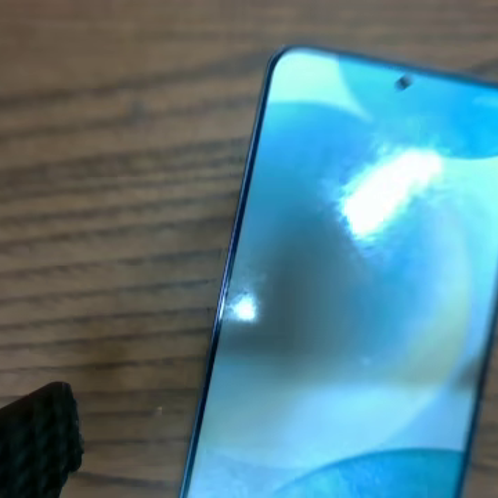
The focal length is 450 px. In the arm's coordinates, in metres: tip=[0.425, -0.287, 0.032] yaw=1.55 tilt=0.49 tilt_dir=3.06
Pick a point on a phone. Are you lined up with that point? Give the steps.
Phone: pixel (385, 170)
Spot straight below the gripper: (288, 377)
Gap right in the image ~ 0.025 m
Gap up in the image ~ 0.057 m
Image right, in the arm's axes = (cos(yaw), sin(yaw)) = (cos(1.55), sin(1.55)) = (0.021, 1.000)
Image up, in the arm's axes = (-sin(yaw), cos(yaw)) = (-1.000, 0.021)
Move = gap right * image right + gap up * image up = 0.025 * (0.021, 1.000) + 0.057 * (-1.000, 0.021) = (-0.056, 0.026) m
New position = tip + move = (0.425, -0.287) + (-0.056, 0.026) = (0.369, -0.261) m
Length of the move = sqrt((-0.056)**2 + 0.026**2) = 0.062 m
Lined up (within 0.02 m)? 0.062 >= 0.02, so no
